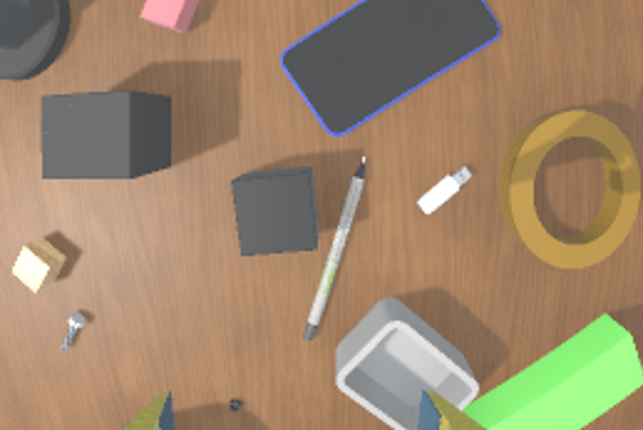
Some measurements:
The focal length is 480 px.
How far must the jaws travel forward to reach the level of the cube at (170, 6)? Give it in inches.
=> 7.4
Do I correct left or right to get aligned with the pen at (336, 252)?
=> right
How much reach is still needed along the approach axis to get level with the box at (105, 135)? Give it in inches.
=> 5.9
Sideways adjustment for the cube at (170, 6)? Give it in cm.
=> 7.2 to the left
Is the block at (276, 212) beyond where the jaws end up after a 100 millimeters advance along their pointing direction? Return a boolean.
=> true
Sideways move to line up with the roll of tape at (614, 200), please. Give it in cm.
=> 24.5 to the right
